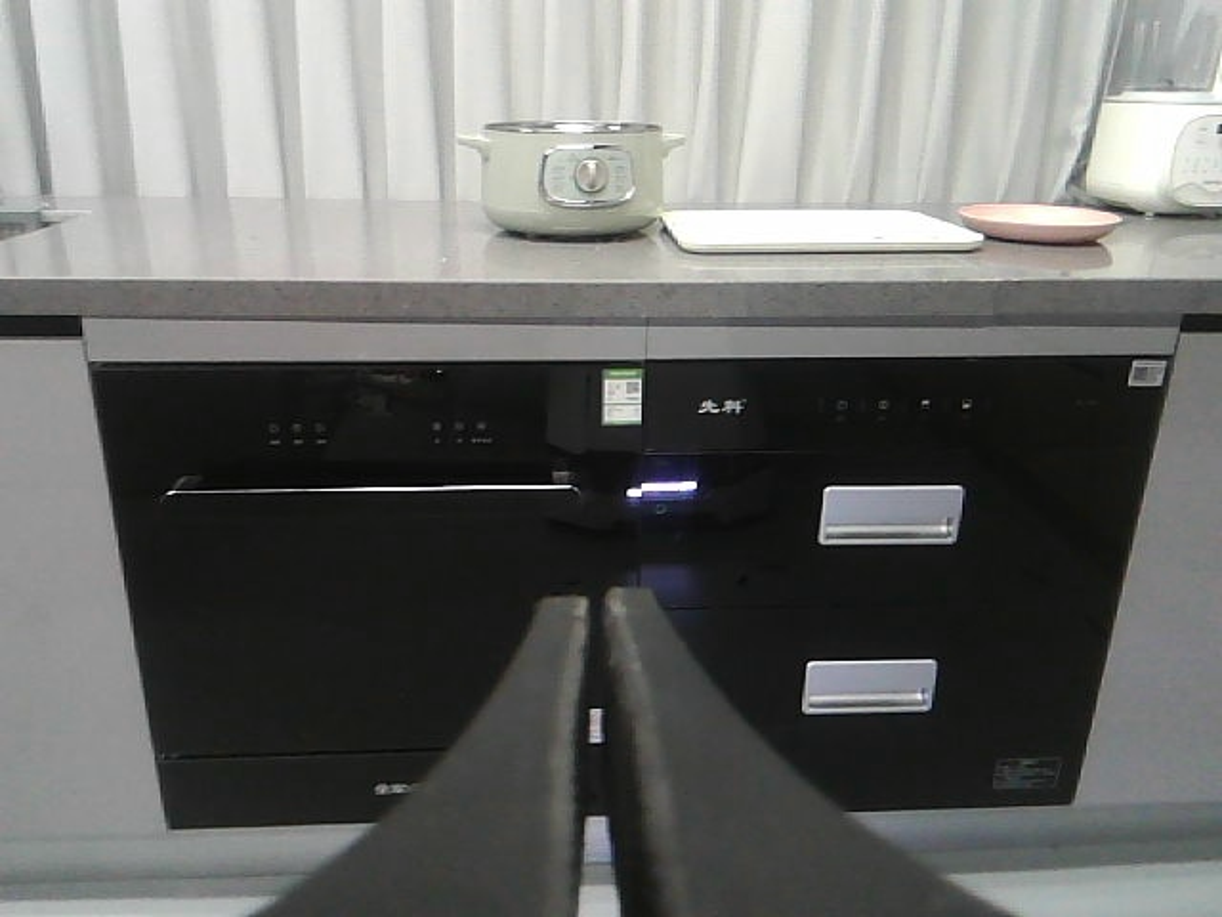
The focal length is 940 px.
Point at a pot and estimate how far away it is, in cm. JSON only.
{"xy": [558, 176], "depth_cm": 116.0}
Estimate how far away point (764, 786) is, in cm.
7.5
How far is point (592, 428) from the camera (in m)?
1.060
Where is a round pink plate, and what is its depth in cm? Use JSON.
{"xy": [1054, 224], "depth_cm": 118.0}
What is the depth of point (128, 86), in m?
1.519
